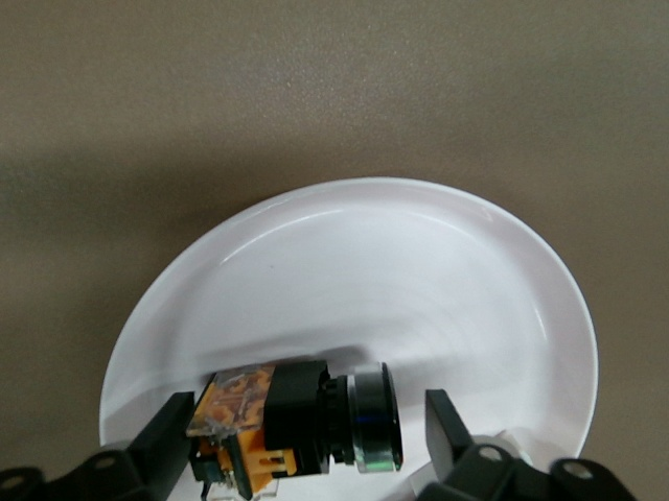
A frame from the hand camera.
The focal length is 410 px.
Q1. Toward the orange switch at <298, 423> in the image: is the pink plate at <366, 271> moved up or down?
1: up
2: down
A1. 2

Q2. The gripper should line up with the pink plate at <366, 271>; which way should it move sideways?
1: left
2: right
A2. 2

